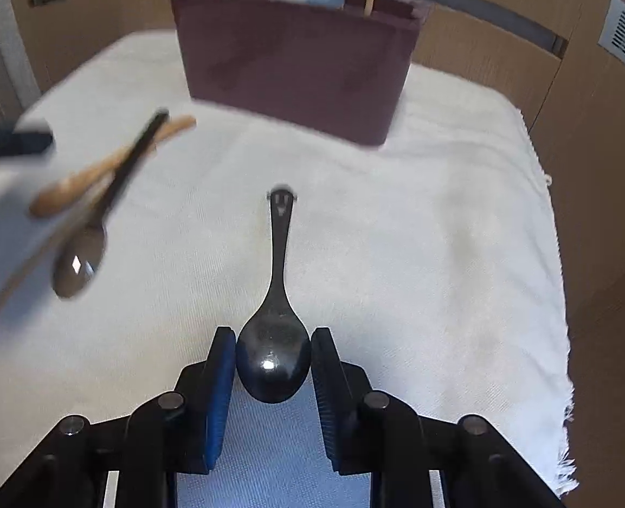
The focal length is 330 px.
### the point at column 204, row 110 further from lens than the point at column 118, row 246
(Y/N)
Y

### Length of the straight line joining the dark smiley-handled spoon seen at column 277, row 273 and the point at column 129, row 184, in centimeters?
Somewhere around 12.2cm.

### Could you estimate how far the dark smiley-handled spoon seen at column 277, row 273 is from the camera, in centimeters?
About 16.8cm.

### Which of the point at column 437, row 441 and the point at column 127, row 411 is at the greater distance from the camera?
The point at column 127, row 411 is the farther one.

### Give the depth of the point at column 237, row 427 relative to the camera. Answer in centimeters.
Its depth is about 12.7cm.

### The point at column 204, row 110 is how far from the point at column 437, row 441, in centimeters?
Straight line: 27.4cm.

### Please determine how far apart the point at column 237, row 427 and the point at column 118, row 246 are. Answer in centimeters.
~12.0cm

